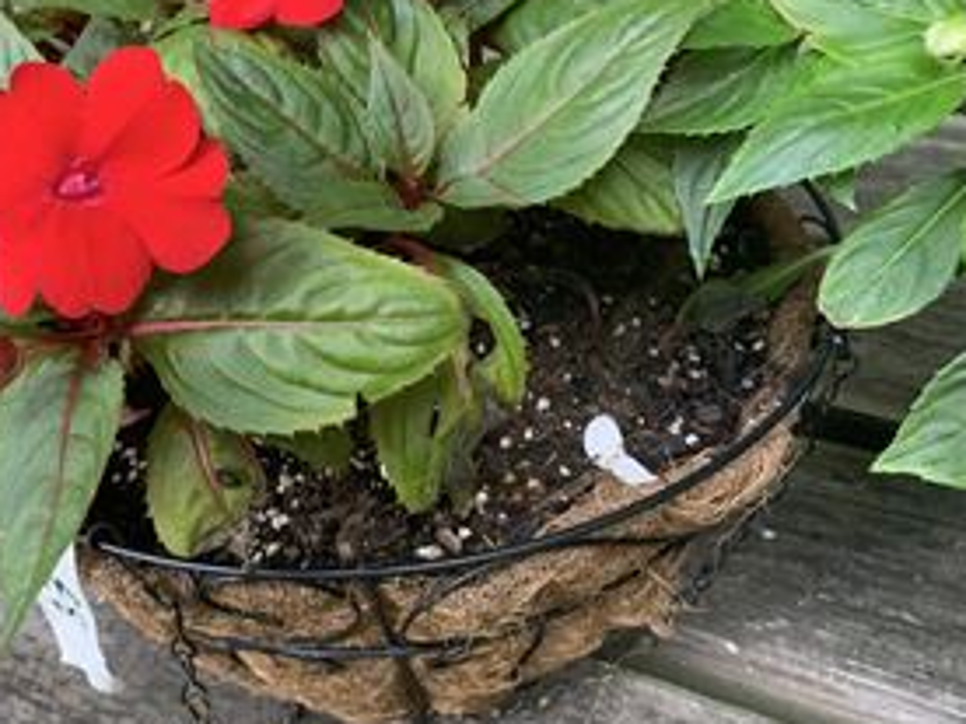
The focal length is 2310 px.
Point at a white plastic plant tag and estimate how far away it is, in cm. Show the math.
Position in the image: (75, 624)
Edge pixels: (61, 557), (103, 694)
Span in pixels = sqrt((103 - 61)**2 + (694 - 557)**2) = 143 px
True span ~ 5.1 cm
Distance = focal length * true span / span in pixels = 2310 * 5.1 / 143 = 82.4 cm
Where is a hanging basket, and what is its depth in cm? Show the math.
Position in the image: (481, 592)
Edge pixels: (208, 669), (831, 375)
Span in pixels = sqrt((831 - 208)**2 + (669 - 375)**2) = 689 px
True span ~ 23.5 cm
Distance = focal length * true span / span in pixels = 2310 * 23.5 / 689 = 78.8 cm
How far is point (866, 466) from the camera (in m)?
0.943
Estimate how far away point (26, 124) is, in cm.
67.3
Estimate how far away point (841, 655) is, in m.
0.868
